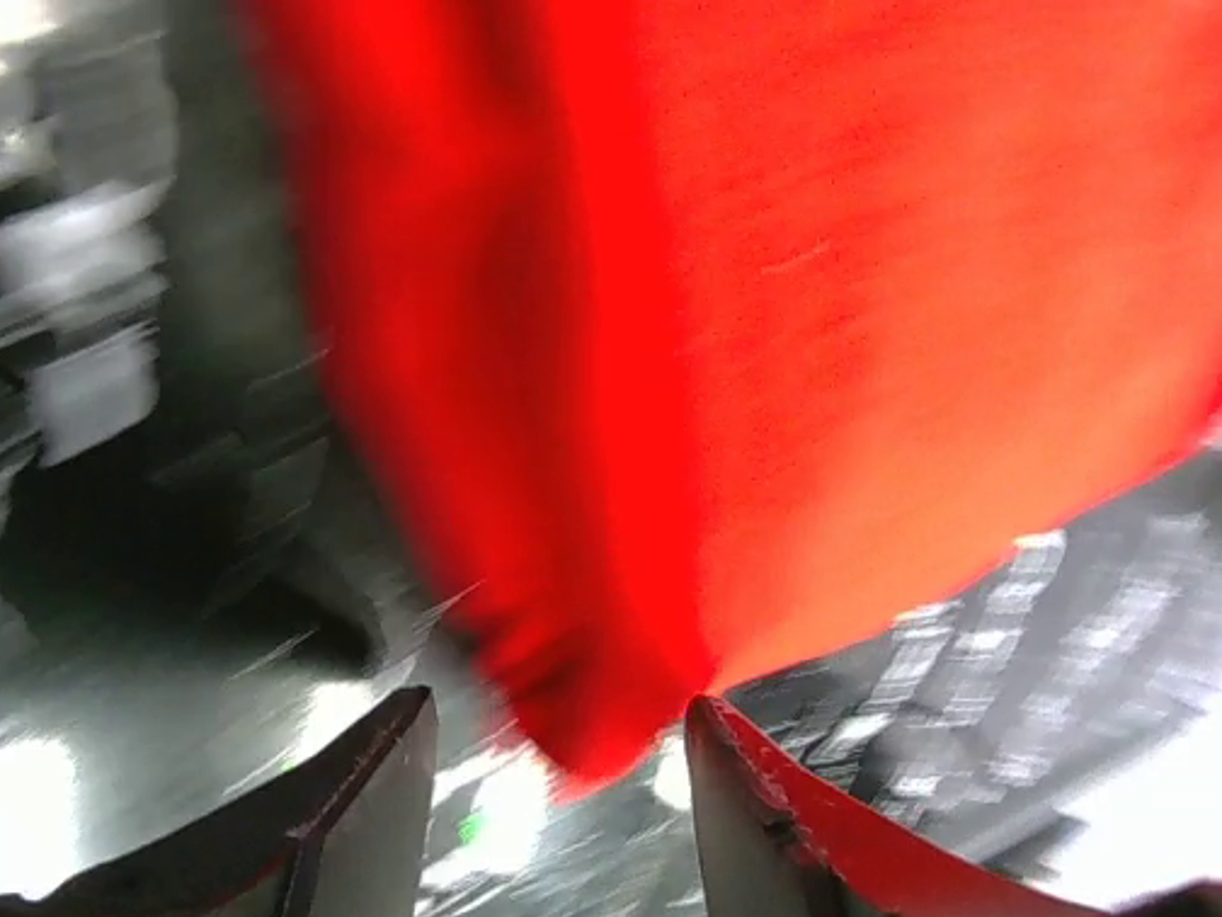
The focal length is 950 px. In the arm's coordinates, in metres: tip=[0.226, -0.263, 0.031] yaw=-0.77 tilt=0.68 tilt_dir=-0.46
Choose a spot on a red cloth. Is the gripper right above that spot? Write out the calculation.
Red cloth: pixel (738, 314)
Spot straight below the gripper: (558, 713)
Error right in the image ≈ 0.018 m
Error up in the image ≈ 0.065 m
Image right, in the arm's axes = (cos(yaw), sin(yaw)) = (cos(-0.77), sin(-0.77)) = (0.718, -0.696)
Image up, in the arm's axes = (-sin(yaw), cos(yaw)) = (0.696, 0.718)
Move = error right · image right + error up · image up = 0.018 · (0.718, -0.696) + 0.065 · (0.696, 0.718) = (0.058, 0.034) m
New position = tip + move = (0.226, -0.263) + (0.058, 0.034) = (0.284, -0.229) m
Distance to move = √(0.058² + 0.034²) = 0.067 m
Lined up (within 0.02 m)? 0.067 ≥ 0.02, so no
